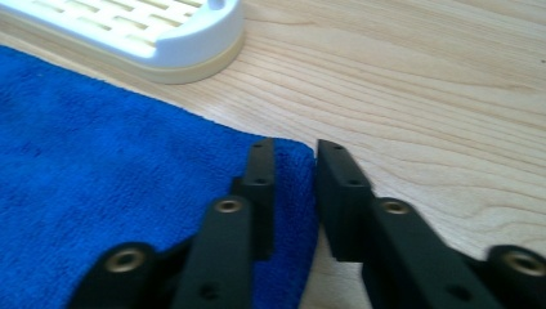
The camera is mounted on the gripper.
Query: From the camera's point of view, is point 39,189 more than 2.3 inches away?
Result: yes
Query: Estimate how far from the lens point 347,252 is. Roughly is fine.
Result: 8 centimeters
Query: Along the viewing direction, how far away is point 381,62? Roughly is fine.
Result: 14 centimeters
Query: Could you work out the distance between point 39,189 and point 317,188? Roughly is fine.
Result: 11 centimeters
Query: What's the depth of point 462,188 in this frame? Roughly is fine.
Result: 11 centimeters
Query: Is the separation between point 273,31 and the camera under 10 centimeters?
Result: no
